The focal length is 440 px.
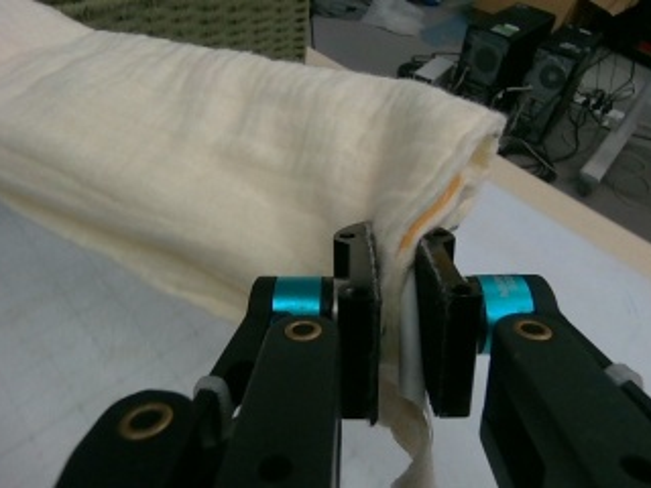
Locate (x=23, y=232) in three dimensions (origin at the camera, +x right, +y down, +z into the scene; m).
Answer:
(-0.214, -0.008, 0.321)

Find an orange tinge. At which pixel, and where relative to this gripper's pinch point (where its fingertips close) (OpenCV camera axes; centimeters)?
(434, 212), offset (1.0, -1.3, -1.6)

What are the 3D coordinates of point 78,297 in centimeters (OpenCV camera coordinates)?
(-15.7, 3.4, 28.7)

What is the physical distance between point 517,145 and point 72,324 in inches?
64.52

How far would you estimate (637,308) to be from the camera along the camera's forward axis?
31.3cm

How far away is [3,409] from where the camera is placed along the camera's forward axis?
0.238 metres

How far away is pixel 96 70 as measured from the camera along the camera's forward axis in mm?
144

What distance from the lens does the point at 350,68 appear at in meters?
2.000

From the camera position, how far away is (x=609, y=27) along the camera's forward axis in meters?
2.237

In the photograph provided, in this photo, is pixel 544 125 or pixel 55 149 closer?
pixel 55 149

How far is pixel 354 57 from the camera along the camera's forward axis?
2076 mm

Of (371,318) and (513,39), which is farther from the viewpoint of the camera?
(513,39)

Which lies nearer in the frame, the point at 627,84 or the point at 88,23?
the point at 88,23

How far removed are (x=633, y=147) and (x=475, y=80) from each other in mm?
724

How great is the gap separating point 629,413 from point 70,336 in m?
0.291

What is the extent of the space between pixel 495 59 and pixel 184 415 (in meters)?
1.663

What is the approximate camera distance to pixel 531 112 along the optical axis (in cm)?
156.4

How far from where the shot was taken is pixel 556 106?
151.9 centimetres
